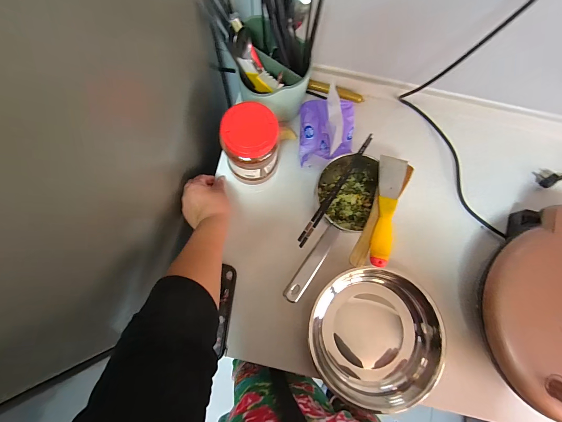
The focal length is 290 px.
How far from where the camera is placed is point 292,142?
0.611 meters

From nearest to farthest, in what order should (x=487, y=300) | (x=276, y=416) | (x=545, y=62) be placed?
(x=276, y=416) < (x=487, y=300) < (x=545, y=62)

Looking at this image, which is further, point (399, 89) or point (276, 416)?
point (399, 89)

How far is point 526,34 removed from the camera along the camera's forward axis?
67.9 centimetres

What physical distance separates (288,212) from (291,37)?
305mm

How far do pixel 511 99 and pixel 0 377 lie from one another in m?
1.134

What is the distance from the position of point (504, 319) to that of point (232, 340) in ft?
1.514

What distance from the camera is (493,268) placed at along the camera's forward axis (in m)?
0.513

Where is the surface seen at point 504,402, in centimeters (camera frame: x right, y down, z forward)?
(53.0, 45.5, 72.1)

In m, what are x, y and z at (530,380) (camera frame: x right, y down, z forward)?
(0.384, 0.262, 0.469)

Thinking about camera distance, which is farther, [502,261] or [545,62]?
[545,62]

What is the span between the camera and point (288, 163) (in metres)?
0.605

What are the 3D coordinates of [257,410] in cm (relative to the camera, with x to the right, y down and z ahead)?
(-3.8, 30.7, 45.2)

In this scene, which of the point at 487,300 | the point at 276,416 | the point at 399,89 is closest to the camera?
the point at 276,416

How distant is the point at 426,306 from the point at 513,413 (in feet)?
1.396

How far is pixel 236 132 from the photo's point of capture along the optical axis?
45.1cm

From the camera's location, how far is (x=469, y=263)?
2.054 ft

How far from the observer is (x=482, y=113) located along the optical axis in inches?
25.85

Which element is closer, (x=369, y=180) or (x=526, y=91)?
(x=369, y=180)

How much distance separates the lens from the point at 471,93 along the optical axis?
78.7 centimetres

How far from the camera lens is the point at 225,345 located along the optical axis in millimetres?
527

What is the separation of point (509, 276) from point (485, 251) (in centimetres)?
10.6

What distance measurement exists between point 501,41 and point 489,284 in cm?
59.0
